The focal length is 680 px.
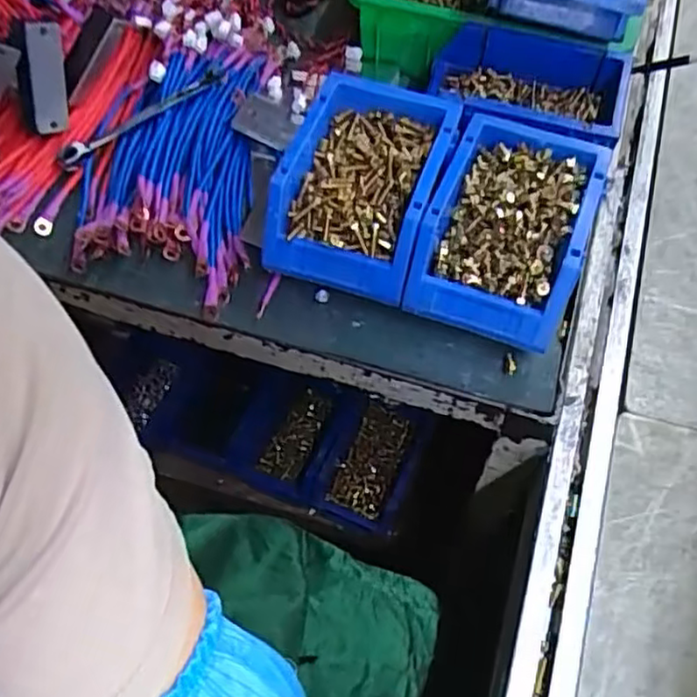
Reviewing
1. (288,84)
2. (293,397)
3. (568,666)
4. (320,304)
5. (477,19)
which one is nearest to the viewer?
(568,666)

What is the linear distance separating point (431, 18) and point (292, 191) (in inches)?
7.94

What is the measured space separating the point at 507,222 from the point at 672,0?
433 millimetres

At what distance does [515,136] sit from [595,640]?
348 mm

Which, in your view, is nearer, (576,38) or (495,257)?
(495,257)

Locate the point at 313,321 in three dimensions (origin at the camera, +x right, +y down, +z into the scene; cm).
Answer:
(-2.6, -1.9, 50.3)

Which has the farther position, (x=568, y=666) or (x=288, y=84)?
(x=288, y=84)

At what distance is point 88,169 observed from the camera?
1.854 feet

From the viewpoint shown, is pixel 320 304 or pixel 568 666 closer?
pixel 568 666

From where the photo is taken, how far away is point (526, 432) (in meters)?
0.470

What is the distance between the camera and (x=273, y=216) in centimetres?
48.4

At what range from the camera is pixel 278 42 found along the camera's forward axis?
630mm

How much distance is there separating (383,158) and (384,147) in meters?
0.012

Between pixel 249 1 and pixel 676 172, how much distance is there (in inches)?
16.42

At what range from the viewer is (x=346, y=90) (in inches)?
20.57

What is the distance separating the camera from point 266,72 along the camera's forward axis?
60.3 centimetres

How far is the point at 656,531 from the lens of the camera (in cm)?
42.8

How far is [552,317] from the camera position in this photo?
44.9cm

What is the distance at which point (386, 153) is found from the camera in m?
0.502

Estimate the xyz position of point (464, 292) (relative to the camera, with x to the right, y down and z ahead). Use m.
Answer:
(0.080, -0.039, 0.463)

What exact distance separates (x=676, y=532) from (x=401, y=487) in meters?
0.408

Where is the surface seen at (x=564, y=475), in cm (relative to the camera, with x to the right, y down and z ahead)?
(14.8, 8.7, 45.3)

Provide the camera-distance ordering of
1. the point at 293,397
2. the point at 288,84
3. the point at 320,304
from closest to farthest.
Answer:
the point at 320,304 → the point at 288,84 → the point at 293,397
